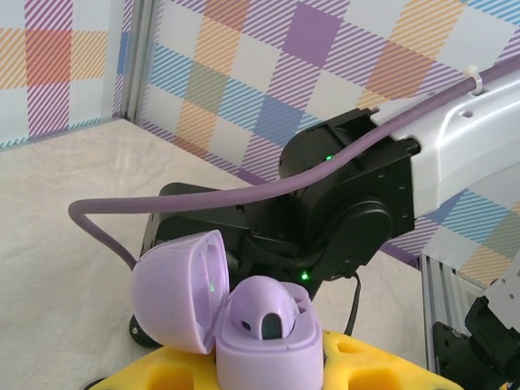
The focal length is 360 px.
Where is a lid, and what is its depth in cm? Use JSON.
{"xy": [180, 280], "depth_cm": 7.0}
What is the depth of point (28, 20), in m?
0.526
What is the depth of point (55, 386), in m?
0.310
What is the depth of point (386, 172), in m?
0.185
